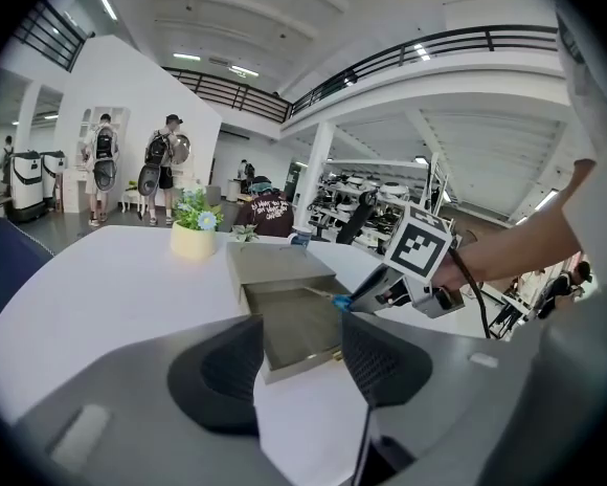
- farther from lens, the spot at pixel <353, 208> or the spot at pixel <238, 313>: The spot at pixel <353, 208>.
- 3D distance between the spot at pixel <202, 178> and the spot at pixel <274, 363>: 3.43 m.
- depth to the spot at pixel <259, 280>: 0.29 m.
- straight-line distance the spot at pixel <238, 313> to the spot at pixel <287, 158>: 6.32 m.
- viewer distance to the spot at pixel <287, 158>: 5.58 m.
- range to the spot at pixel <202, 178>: 2.63 m.
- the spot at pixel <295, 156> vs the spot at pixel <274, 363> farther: The spot at pixel <295, 156>.
